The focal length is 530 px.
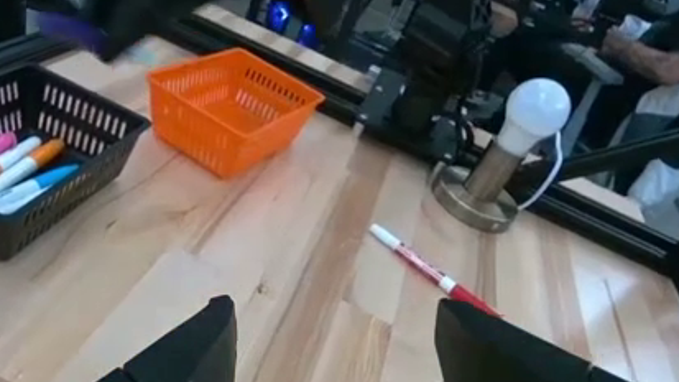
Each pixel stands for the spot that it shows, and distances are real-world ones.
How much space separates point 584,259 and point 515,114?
0.629 ft

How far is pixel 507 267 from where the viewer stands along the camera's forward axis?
534 millimetres

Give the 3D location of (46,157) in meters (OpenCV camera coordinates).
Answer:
(-0.221, -0.026, 0.387)

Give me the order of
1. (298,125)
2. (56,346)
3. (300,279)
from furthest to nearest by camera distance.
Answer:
(298,125)
(300,279)
(56,346)

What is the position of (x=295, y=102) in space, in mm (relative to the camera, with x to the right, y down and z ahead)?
(-47, -90, 561)

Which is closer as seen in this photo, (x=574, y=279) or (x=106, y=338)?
(x=106, y=338)

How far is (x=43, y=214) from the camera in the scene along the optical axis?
315 mm

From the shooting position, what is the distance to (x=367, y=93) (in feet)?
2.332

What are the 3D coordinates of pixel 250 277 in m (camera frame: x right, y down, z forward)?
(-0.066, 0.064, 0.385)

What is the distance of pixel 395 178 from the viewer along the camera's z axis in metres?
0.591

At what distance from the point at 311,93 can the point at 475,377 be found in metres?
0.479

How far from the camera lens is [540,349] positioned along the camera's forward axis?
83mm

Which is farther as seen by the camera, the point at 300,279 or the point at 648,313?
the point at 648,313

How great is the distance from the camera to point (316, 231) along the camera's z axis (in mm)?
461

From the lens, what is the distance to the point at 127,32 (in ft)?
0.883

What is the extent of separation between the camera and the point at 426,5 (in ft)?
1.917

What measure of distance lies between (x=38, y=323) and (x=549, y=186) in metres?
0.585

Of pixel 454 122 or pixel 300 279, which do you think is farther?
pixel 454 122

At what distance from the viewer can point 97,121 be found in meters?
0.403

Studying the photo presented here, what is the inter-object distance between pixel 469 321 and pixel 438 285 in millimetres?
380

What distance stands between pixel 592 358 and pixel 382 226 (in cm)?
21.4

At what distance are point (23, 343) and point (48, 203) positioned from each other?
8.5 cm

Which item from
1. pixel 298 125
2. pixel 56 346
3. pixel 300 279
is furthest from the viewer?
pixel 298 125
